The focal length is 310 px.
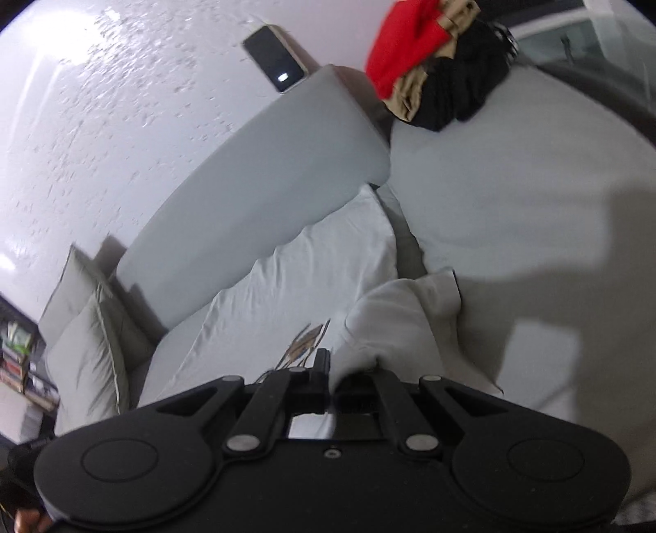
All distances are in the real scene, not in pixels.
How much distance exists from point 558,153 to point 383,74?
11.61 inches

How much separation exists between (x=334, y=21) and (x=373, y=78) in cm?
21.1

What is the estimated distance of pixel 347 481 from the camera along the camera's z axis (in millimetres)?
47

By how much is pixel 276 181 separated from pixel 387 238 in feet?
0.855

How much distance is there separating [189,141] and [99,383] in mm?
698

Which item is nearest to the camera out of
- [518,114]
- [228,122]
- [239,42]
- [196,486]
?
[196,486]

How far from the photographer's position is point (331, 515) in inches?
1.51

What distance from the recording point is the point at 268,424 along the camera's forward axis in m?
0.064

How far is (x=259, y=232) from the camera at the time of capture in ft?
1.975

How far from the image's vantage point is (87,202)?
69.6cm

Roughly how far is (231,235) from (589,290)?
62.2 centimetres

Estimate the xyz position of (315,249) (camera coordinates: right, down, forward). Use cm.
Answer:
(-3.3, -5.6, 51.0)

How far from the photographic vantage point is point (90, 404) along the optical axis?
0.614 m

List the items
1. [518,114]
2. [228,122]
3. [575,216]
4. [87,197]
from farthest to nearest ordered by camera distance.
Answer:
1. [87,197]
2. [228,122]
3. [518,114]
4. [575,216]

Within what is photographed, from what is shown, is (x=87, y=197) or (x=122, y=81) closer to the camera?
(x=122, y=81)

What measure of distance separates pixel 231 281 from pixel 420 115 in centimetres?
51.9

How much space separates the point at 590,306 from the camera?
0.144 meters

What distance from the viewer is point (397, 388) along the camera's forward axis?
86 millimetres

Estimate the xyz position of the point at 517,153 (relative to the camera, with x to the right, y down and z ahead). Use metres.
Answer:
(0.177, -0.126, 0.239)

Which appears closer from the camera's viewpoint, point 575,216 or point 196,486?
point 196,486

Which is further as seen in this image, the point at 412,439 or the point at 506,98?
the point at 506,98

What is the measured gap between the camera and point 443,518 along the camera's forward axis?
0.118 ft

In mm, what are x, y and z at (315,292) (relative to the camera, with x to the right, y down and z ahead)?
(-29, 13, 443)
